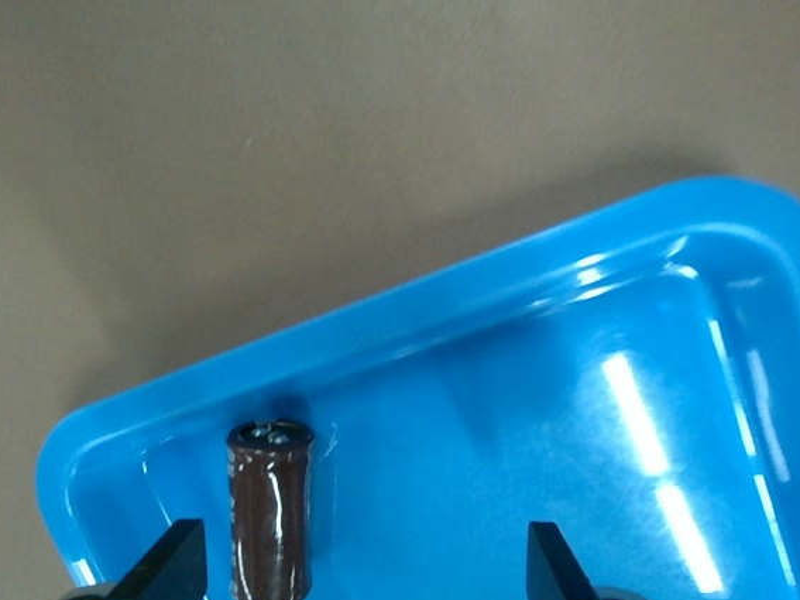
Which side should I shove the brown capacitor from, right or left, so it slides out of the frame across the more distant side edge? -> Left
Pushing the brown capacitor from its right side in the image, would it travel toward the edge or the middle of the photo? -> The edge
